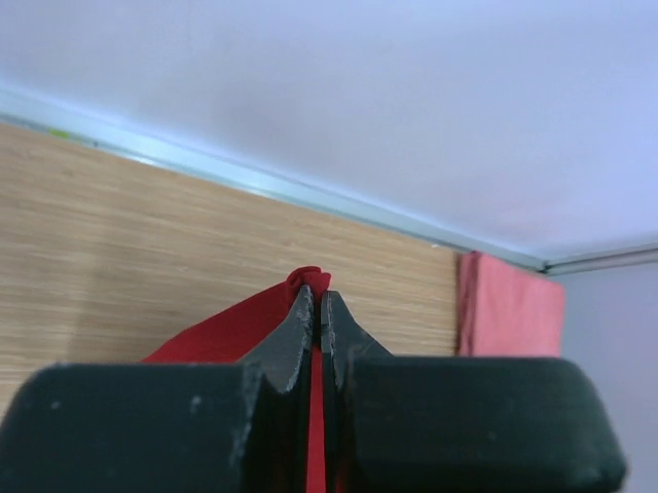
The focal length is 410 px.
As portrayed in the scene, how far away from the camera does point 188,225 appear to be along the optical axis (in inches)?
16.73

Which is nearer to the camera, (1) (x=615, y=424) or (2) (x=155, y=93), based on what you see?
(2) (x=155, y=93)

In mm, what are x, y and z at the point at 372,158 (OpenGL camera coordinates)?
(48, 103, -459)

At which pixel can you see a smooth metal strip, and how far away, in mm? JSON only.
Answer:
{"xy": [309, 198], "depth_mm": 524}

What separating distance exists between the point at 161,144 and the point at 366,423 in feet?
1.481

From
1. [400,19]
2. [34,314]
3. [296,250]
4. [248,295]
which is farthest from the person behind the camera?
[296,250]

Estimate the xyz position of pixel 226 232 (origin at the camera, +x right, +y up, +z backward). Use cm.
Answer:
(-11.4, 1.8, -44.7)

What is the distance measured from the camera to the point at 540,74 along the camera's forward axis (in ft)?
1.031

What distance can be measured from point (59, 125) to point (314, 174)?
0.270 meters

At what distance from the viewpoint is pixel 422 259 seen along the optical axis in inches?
24.29

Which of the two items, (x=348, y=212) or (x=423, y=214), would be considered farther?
(x=423, y=214)

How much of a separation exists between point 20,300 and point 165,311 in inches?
4.58

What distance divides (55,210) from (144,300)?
0.112 meters

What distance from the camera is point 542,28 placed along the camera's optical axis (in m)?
0.272

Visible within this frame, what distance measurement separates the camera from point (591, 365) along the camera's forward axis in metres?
0.769

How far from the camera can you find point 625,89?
0.327 m

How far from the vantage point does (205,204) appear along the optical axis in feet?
1.441

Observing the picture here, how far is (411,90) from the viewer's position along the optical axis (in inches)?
13.43
